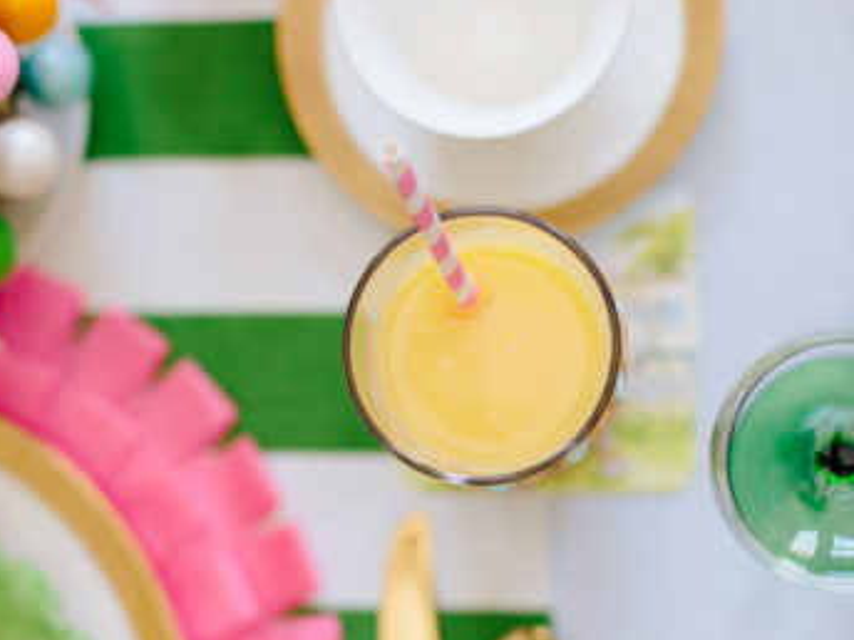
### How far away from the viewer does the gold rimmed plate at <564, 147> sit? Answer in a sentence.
It's about 0.709 m away.

